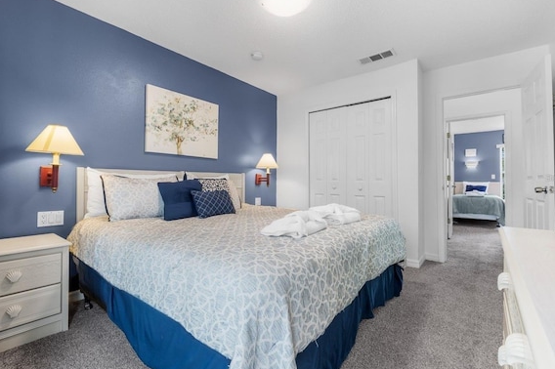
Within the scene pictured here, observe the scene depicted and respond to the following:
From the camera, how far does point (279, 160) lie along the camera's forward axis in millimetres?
4662

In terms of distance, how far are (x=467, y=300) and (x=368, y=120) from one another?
7.64 ft

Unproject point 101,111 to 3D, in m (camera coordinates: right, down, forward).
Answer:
(-1.67, -0.69, 2.47)

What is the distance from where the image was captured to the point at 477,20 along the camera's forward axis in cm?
249

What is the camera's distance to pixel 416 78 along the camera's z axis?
10.7 ft

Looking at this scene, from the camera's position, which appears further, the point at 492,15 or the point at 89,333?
the point at 492,15

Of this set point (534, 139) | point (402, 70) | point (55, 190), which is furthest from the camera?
point (402, 70)

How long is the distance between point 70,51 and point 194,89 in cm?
128

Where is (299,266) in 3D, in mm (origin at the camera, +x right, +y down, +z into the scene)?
(95, 363, 1201)

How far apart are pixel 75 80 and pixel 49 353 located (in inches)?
82.8

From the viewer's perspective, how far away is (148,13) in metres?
2.34

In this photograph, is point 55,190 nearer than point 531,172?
Yes

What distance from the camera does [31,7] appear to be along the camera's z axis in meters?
2.07

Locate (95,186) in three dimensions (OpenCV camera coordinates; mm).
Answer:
(-1595, 19, 2301)

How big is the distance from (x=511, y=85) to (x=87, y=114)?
452cm

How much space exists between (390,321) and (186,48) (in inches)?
130

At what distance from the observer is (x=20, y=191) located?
2.02 m

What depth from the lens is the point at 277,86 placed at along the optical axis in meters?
4.20

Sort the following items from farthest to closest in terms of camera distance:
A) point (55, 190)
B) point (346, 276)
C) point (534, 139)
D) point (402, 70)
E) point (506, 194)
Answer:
point (506, 194)
point (402, 70)
point (534, 139)
point (55, 190)
point (346, 276)

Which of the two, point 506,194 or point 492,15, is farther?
point 506,194

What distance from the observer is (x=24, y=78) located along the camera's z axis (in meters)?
2.04

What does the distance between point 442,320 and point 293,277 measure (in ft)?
5.32

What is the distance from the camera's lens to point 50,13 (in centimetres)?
216
